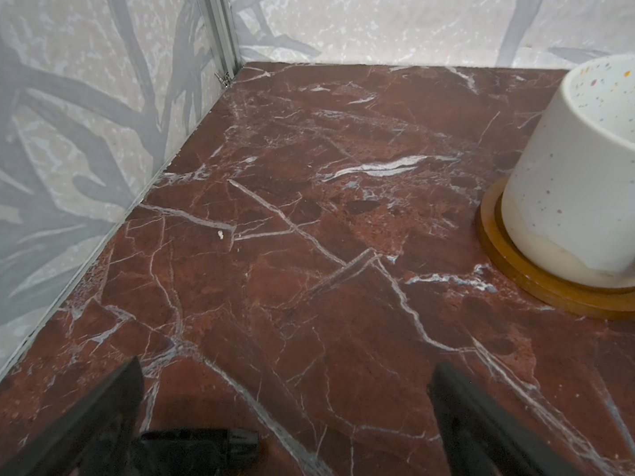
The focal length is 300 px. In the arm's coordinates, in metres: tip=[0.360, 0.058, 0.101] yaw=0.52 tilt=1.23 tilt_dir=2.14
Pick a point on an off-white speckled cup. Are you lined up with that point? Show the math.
Off-white speckled cup: at (599, 164)
Spot straight below the gripper: (306, 435)
Gap right in the image ~ 0.140 m
Gap up in the image ~ 0.074 m
Image right, in the arm's axes = (cos(yaw), sin(yaw)) = (cos(0.52), sin(0.52)) = (0.868, 0.497)
Image up, in the arm's axes = (-sin(yaw), cos(yaw)) = (-0.497, 0.868)
Move = gap right * image right + gap up * image up = 0.140 * (0.868, 0.497) + 0.074 * (-0.497, 0.868) = (0.085, 0.134) m
Target = tip + move = (0.360, 0.058) + (0.085, 0.134) = (0.445, 0.192) m
Distance to move = sqrt(0.085**2 + 0.134**2) = 0.159 m
Lined up (within 0.02 m)? 0.159 >= 0.02, so no
